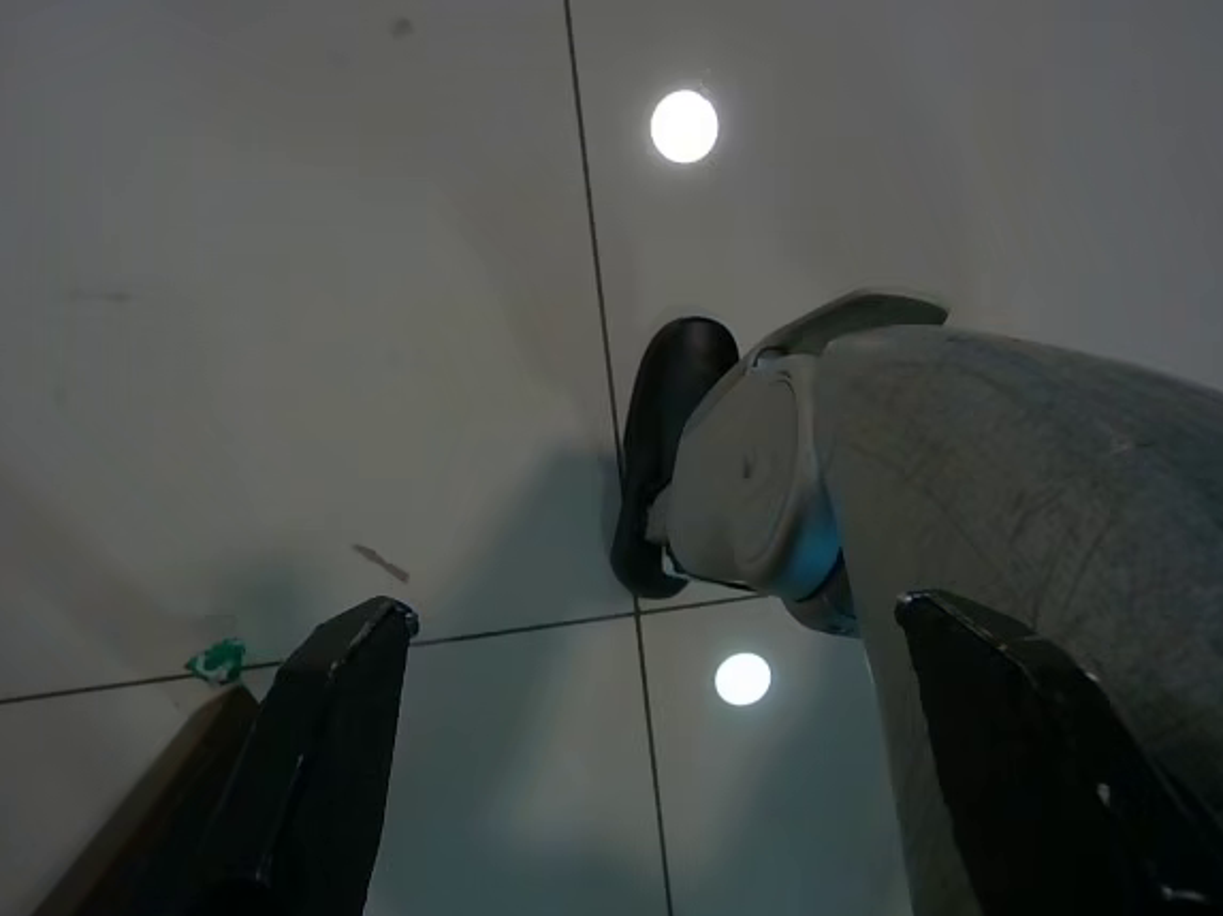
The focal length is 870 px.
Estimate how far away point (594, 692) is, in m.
0.63
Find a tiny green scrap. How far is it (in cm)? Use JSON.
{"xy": [218, 662], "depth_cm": 60.5}
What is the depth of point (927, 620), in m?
0.10
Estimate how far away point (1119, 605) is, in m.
0.11
